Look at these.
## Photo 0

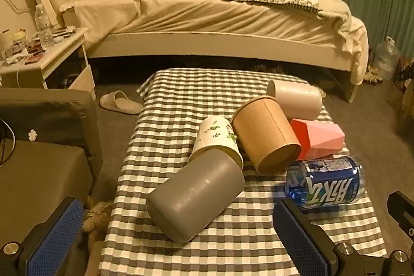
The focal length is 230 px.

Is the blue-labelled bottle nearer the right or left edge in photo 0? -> right
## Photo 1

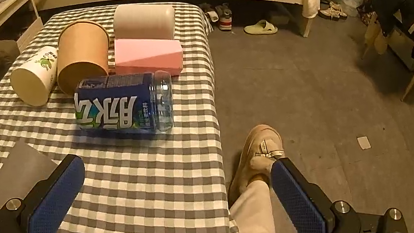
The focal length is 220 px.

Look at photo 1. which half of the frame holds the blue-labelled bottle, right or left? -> left
